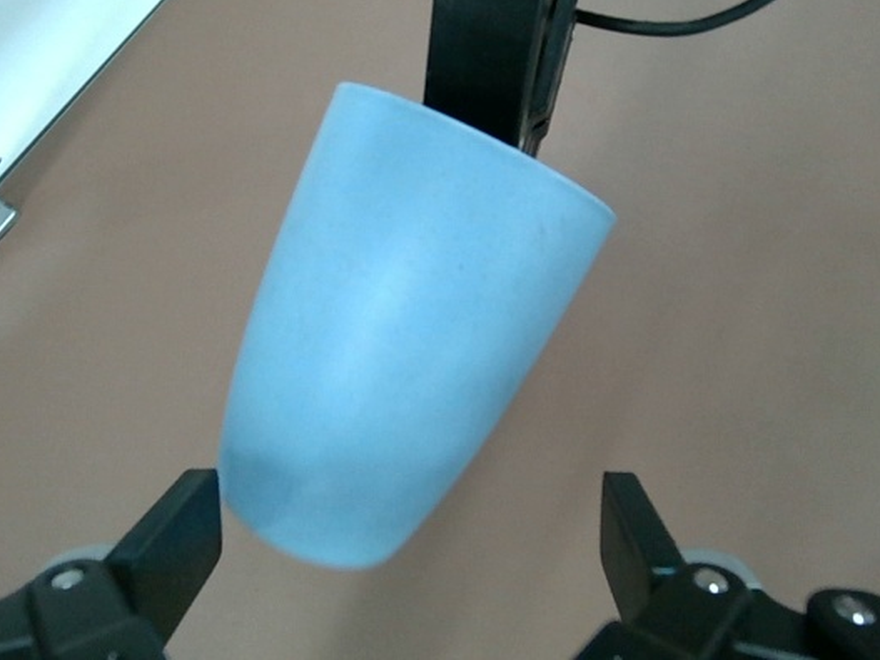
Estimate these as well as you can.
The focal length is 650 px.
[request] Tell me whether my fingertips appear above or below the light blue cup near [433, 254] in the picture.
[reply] below
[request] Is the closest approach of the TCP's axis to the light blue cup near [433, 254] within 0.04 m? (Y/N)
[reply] N
